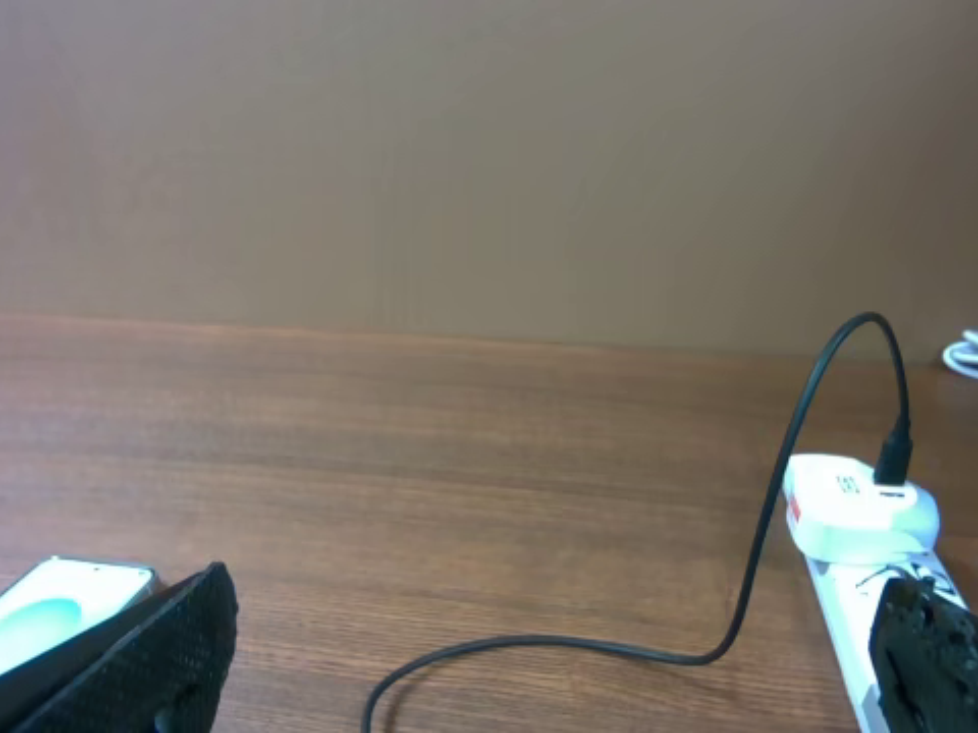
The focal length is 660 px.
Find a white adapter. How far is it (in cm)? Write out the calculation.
Pixel: (862, 526)
Edge pixels: (819, 601), (938, 559)
Size in pixels = sqrt((938 - 819)**2 + (601 - 559)**2) = 126 px
True size ~ 6.5 cm
Depth = focal length * true size / size in pixels = 660 * 6.5 / 126 = 34.0 cm
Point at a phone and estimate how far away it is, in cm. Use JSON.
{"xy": [70, 591], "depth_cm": 32.9}
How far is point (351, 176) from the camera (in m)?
0.59
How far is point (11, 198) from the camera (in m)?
0.63
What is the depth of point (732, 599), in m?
0.35
